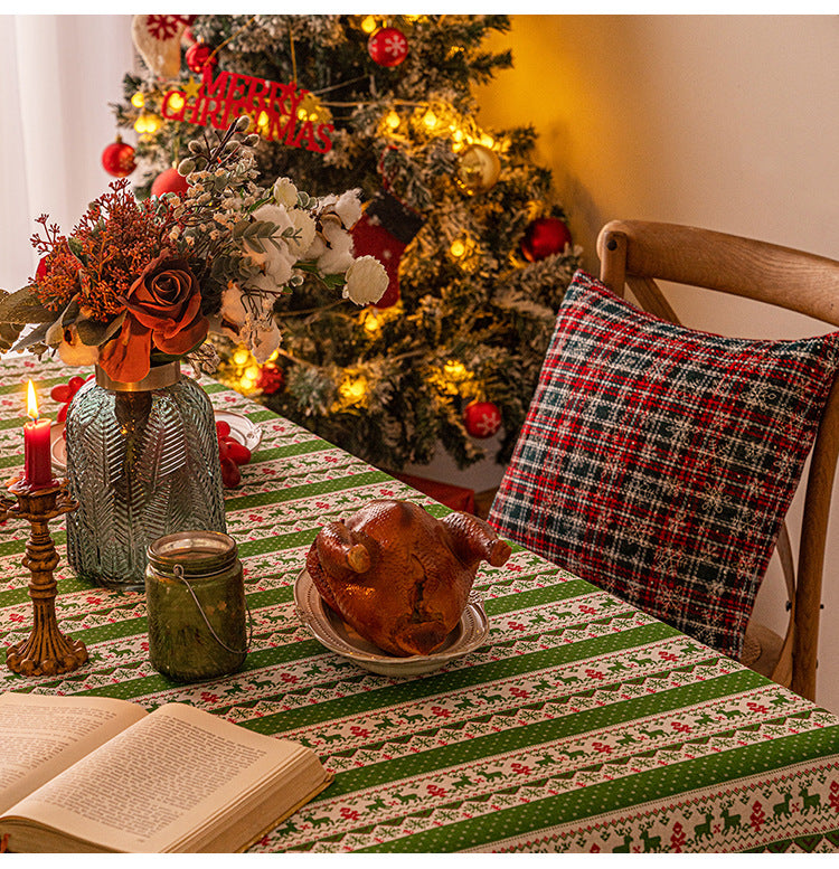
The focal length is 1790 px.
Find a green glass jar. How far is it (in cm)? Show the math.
Pixel: (196, 606)
Endpoints: (191, 531), (199, 680)
Size in pixels = sqrt((199 - 191)^2 + (680 - 531)^2) = 149 px
Real size ≈ 11.8 cm
Depth = focal length * real size / size in pixels = 1790 * 11.8 / 149 = 141.8 cm
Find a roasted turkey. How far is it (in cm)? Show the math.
Pixel: (401, 572)
Endpoints: (313, 581), (508, 556)
Size in pixels = sqrt((508 - 313)^2 + (581 - 556)^2) = 197 px
Real size ≈ 15.6 cm
Depth = focal length * real size / size in pixels = 1790 * 15.6 / 197 = 141.7 cm
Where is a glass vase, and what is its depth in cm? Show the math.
Pixel: (139, 471)
Endpoints: (107, 585), (168, 364)
Size in pixels = sqrt((168 - 107)^2 + (585 - 364)^2) = 229 px
Real size ≈ 19.9 cm
Depth = focal length * real size / size in pixels = 1790 * 19.9 / 229 = 155.6 cm
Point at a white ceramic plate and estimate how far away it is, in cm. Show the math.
Pixel: (228, 417)
Endpoints: (49, 446), (260, 428)
Size in pixels = sqrt((260 - 49)^2 + (446 - 428)^2) = 212 px
Real size ≈ 22.8 cm
Depth = focal length * real size / size in pixels = 1790 * 22.8 / 212 = 192.5 cm
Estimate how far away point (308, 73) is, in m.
2.88
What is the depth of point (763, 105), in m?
2.53
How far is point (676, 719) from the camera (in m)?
1.38
